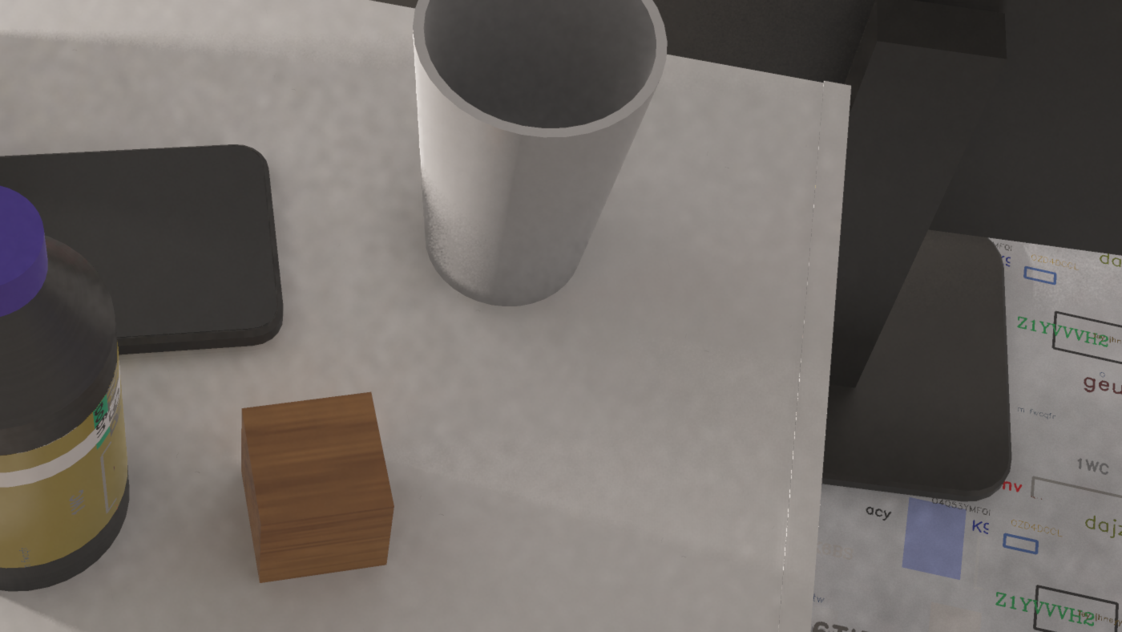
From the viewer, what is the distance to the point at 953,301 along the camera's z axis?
3.900 feet

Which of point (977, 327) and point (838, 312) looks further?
point (977, 327)

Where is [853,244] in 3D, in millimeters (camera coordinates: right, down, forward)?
(138, -34, 1045)

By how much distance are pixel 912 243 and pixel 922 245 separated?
168mm

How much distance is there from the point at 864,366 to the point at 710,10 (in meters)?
0.256

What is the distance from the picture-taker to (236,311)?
662mm

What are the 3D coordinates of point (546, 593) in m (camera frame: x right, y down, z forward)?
(-0.004, 0.079, 0.634)

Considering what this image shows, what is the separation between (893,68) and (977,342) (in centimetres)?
28.0

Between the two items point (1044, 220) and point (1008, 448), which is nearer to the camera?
point (1044, 220)

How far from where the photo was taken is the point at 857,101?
0.956m

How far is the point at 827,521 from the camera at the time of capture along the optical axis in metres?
1.119

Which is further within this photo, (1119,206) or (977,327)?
(977,327)

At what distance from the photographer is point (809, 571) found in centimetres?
64.8

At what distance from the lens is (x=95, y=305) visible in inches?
21.78

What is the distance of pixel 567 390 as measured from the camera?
0.671 m

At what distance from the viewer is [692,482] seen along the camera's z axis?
660 millimetres

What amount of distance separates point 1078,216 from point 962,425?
142 millimetres

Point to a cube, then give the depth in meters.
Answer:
(316, 487), 0.603 meters
